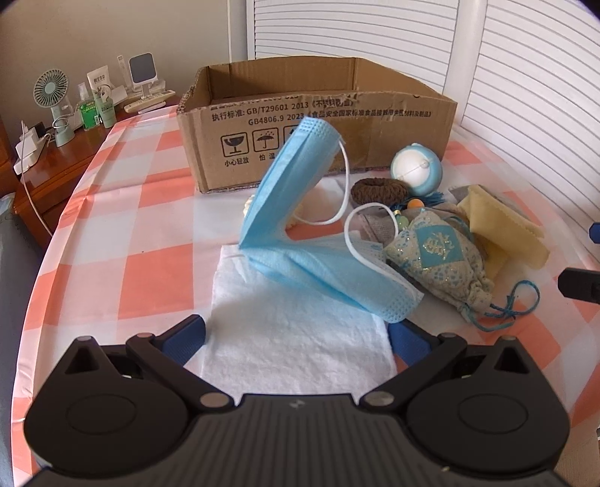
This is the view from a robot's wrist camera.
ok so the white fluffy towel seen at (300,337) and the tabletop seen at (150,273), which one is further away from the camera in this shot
the tabletop
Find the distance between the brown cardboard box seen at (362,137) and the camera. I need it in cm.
21.8 centimeters
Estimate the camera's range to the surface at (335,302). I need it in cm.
14.0 centimeters
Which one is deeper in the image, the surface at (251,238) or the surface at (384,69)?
the surface at (384,69)
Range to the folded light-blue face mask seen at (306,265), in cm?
13.3 centimeters
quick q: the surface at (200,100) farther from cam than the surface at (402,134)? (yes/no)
yes
